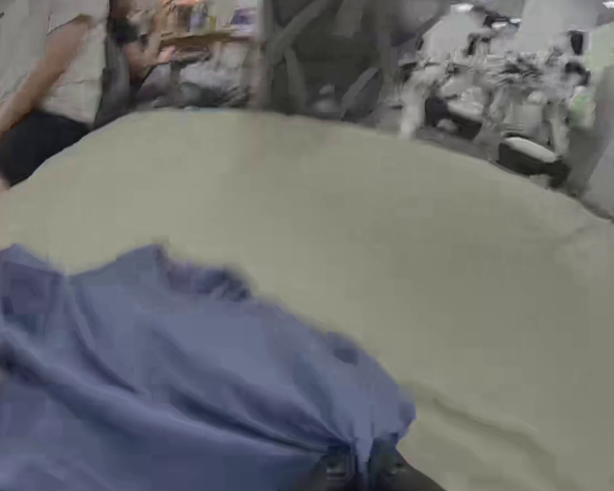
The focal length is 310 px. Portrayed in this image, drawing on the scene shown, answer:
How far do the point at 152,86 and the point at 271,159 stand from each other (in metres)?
1.00

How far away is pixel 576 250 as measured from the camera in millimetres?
455

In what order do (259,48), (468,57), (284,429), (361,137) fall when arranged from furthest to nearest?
(468,57) → (259,48) → (361,137) → (284,429)

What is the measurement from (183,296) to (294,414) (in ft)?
0.49

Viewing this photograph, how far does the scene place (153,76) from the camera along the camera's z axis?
114.3cm

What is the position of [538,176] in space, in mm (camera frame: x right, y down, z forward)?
(1987, -727, 2247)

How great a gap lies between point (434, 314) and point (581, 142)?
11.785ft

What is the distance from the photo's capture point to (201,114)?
2.864ft

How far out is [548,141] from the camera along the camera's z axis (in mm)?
2293

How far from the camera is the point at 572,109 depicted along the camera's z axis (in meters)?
2.02

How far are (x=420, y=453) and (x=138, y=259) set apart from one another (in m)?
0.31

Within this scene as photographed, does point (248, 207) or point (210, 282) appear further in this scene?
point (248, 207)

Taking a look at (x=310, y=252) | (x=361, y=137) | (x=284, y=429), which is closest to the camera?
(x=284, y=429)

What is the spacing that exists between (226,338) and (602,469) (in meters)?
0.35

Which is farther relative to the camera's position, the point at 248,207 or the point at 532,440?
the point at 248,207

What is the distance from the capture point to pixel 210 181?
493 millimetres

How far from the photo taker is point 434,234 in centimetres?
41.4

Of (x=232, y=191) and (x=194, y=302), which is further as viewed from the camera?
(x=232, y=191)

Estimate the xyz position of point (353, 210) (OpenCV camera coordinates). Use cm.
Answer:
(6.4, -5.0, 44.3)

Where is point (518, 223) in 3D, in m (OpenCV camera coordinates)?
(0.384, -0.059, 0.492)

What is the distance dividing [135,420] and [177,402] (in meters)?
0.03

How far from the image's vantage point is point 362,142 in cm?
72.3

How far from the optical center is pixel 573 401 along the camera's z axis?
0.20 meters
